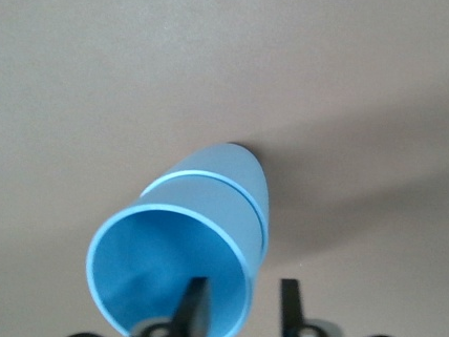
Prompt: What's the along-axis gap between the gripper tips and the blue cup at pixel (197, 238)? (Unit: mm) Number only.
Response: 86

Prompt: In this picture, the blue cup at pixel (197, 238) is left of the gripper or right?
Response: left

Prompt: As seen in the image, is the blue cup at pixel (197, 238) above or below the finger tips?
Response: above

